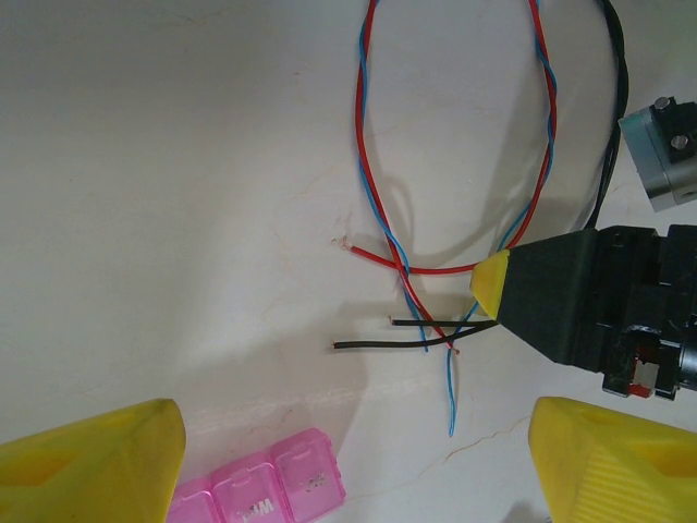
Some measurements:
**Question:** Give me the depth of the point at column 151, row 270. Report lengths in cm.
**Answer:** Around 19.1 cm.

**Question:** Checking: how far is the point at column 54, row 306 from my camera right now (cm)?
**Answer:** Around 17.9 cm.

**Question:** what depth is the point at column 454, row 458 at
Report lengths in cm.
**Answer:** Around 25.8 cm.

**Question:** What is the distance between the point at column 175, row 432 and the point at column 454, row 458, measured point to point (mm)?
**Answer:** Around 211 mm.

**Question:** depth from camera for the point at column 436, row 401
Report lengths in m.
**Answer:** Around 0.250 m.

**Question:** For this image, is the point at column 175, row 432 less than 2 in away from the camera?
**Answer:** No.

